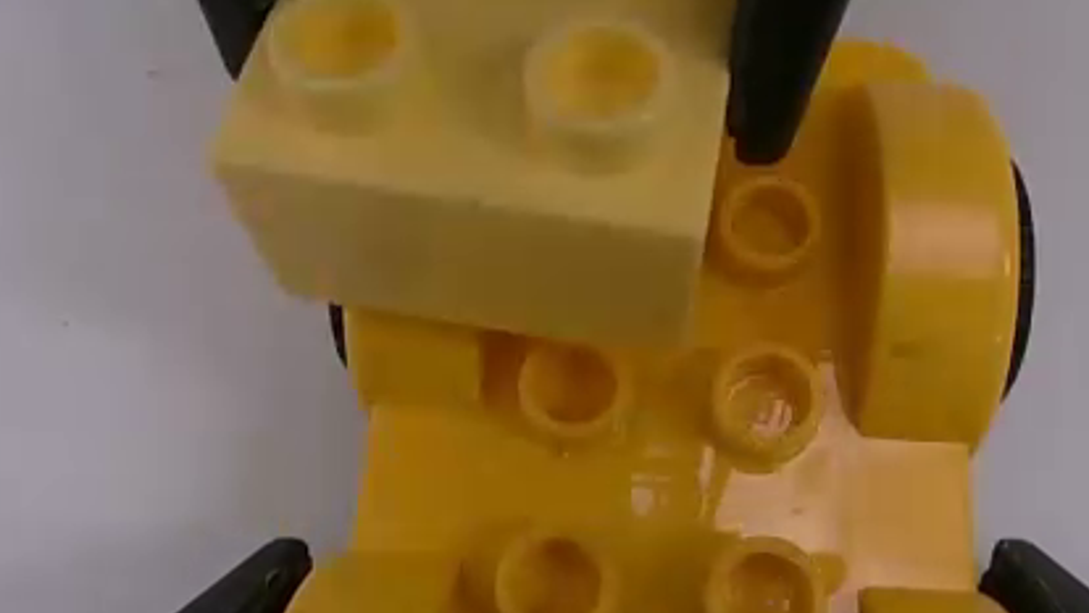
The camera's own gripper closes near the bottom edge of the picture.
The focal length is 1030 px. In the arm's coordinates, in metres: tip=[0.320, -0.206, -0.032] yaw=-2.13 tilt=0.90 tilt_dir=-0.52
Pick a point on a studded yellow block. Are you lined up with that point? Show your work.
Studded yellow block: at (472, 130)
Spot straight below the gripper: (638, 603)
Error right in the image ≈ -0.008 m
Error up in the image ≈ 0.027 m
Image right, in the arm's axes = (cos(yaw), sin(yaw)) = (cos(-2.13), sin(-2.13)) = (-0.531, -0.848)
Image up, in the arm's axes = (-sin(yaw), cos(yaw)) = (0.848, -0.531)
Move = error right * image right + error up * image up = -0.008 * (-0.531, -0.848) + 0.027 * (0.848, -0.531) = (0.027, -0.008) m
New position = tip + move = (0.320, -0.206) + (0.027, -0.008) = (0.347, -0.214) m
Distance to move = sqrt(0.027^2 + (-0.008)^2) = 0.028 m
Lined up (within 0.02 m)? 0.028 >= 0.02, so no
